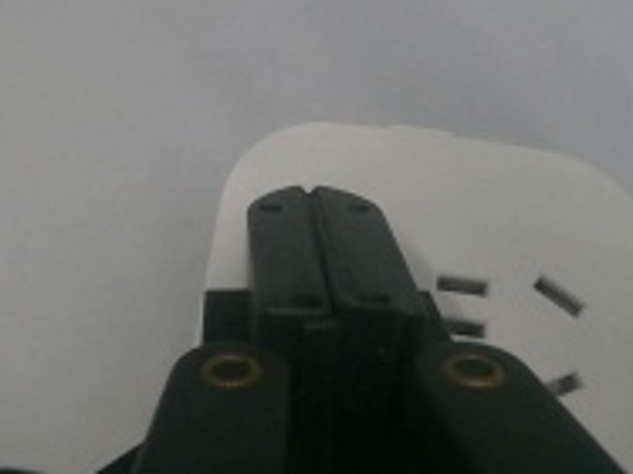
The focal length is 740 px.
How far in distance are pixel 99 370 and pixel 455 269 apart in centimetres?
7.0

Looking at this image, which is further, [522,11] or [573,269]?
[522,11]

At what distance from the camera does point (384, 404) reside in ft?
0.251

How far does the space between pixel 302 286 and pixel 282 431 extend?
0.063 feet

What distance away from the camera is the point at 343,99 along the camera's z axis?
0.160m

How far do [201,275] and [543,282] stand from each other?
64mm

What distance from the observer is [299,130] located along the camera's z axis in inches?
4.78

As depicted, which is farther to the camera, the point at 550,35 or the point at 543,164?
the point at 550,35

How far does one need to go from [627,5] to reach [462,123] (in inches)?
1.96

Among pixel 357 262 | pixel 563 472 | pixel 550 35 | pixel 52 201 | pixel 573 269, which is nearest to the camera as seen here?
pixel 563 472

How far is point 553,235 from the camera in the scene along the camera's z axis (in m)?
0.119

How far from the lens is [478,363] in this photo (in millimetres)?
73

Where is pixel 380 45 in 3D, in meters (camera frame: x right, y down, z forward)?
(0.014, -0.043, 0.165)

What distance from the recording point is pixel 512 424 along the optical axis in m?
0.065

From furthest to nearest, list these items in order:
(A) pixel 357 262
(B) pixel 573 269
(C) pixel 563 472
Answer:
1. (B) pixel 573 269
2. (A) pixel 357 262
3. (C) pixel 563 472

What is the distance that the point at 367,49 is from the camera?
16.4 centimetres

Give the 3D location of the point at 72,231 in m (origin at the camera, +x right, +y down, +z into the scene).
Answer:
(-0.050, -0.001, 0.147)

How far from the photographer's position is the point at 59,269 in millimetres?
144

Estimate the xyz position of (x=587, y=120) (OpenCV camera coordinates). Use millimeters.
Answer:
(57, -25, 163)

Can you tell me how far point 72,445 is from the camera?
13.5 centimetres

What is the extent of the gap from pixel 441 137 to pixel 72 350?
80 mm

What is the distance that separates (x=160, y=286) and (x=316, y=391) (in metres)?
0.077

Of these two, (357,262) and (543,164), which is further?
(543,164)
